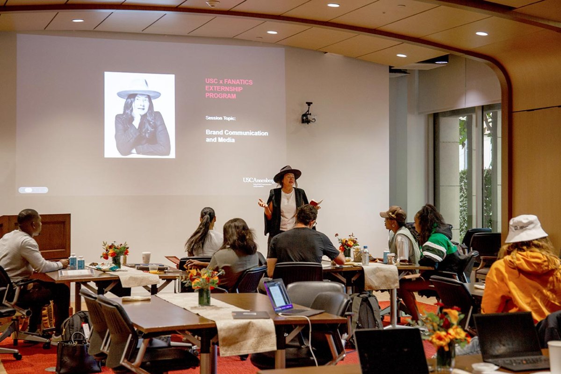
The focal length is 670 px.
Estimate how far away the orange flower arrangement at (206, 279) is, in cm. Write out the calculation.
Edges: (187, 275), (223, 274)
Actual size ≈ 23.5 cm
Apparent size = √((223 - 187)² + (275 - 274)²) = 36 px
Distance = focal length × actual size / apparent size = 670 × 23.5 / 36 = 437.4 cm
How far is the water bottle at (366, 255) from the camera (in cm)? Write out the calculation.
Edges: (365, 245), (365, 265)
Actual size ≈ 20.8 cm
Apparent size = 265 - 245 = 20 px
Distance = focal length × actual size / apparent size = 670 × 20.8 / 20 = 696.8 cm
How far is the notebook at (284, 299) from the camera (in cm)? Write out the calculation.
Edges: (264, 281), (310, 316)
Actual size ≈ 35.8 cm
Apparent size = √((310 - 264)² + (316 - 281)²) = 58 px
Distance = focal length × actual size / apparent size = 670 × 35.8 / 58 = 413.6 cm
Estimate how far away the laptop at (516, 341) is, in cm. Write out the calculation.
Edges: (474, 316), (548, 368)
Actual size ≈ 38.1 cm
Apparent size = √((548 - 474)² + (368 - 316)²) = 90 px
Distance = focal length × actual size / apparent size = 670 × 38.1 / 90 = 283.6 cm
